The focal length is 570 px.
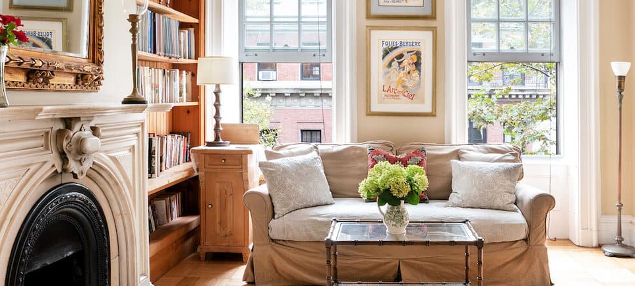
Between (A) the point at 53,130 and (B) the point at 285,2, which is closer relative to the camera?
(A) the point at 53,130

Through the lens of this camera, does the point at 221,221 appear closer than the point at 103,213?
No

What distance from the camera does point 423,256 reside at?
3.62 metres

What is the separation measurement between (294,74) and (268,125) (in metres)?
0.49

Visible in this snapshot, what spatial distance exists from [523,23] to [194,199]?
10.3ft

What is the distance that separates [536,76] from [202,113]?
285 centimetres

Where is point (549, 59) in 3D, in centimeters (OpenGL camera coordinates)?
(203, 73, -474)

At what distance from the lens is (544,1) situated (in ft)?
15.4

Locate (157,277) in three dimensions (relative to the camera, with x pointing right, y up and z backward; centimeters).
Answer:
(-104, -88, -404)

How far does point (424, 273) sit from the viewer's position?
3656 mm

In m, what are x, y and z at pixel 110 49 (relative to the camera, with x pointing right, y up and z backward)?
(-1.04, 0.49, -3.02)

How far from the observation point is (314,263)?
12.4 feet

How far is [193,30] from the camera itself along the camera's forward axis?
4645mm

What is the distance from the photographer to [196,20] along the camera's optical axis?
15.0ft

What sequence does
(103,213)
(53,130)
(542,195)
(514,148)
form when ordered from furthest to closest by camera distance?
(514,148) > (542,195) > (103,213) > (53,130)

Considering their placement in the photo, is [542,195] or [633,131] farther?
[633,131]

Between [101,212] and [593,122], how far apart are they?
11.9 feet

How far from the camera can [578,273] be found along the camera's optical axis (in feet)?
12.6

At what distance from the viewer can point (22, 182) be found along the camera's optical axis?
7.22 feet

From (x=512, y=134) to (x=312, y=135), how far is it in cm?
174

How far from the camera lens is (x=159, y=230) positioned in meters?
4.28

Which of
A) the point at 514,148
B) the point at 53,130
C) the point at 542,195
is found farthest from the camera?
the point at 514,148

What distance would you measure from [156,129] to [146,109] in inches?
61.9
